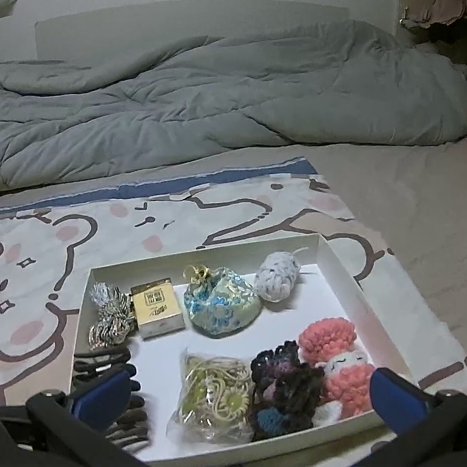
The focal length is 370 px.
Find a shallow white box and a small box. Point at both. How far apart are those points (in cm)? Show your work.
Shallow white box: pixel (326, 291), depth ~ 48.4 cm
Small box: pixel (158, 310), depth ~ 42.2 cm
Difference across the image ~ 20.8 cm
Depth difference = 48.4 - 42.2 = 6.2 cm
Distance = sqrt(difference across the image**2 + depth difference**2) = sqrt(20.8**2 + 6.2**2) = 21.7 cm
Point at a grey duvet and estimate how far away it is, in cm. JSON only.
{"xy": [10, 125], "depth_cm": 75.0}
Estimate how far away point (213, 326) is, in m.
0.42
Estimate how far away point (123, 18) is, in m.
0.99
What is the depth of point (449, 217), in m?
0.66
